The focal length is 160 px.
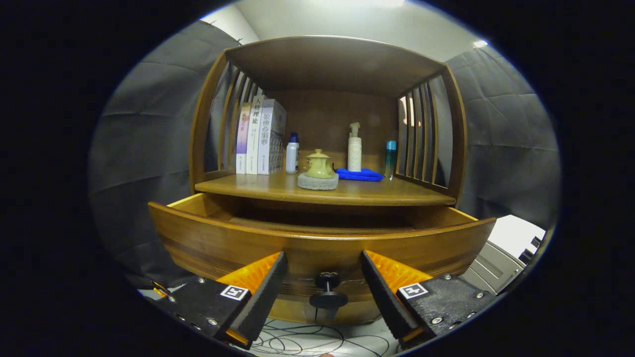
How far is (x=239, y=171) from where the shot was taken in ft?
1.368

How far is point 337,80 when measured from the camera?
42.4 cm

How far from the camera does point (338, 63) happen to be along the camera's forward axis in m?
0.313

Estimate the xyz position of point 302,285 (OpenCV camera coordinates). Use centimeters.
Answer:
(-2.1, 12.4, 14.2)

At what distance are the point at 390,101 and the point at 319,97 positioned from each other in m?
0.279

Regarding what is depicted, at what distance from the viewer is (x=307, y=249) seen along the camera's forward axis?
0.138 meters

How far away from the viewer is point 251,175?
406 mm

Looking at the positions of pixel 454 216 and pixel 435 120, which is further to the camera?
pixel 435 120

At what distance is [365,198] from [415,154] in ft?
0.974

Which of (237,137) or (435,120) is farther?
(237,137)

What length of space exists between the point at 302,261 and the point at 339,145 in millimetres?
505

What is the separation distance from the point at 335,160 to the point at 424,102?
38.7 centimetres

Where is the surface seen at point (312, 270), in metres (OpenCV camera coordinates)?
(-0.010, 0.097, 0.141)

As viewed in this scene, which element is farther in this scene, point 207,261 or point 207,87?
point 207,87

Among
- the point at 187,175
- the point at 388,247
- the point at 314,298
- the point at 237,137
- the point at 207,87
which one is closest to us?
the point at 314,298

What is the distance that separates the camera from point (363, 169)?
1.786 ft

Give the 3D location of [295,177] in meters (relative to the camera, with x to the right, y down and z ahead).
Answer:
(-0.069, -0.023, 0.416)

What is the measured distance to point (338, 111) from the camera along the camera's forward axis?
1.778ft

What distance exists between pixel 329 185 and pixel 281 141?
325 millimetres

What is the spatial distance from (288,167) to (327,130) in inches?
9.01

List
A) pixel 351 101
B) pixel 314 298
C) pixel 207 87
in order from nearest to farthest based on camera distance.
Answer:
pixel 314 298, pixel 207 87, pixel 351 101

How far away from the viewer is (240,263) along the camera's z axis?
0.140 metres

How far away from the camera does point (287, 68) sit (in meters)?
0.344
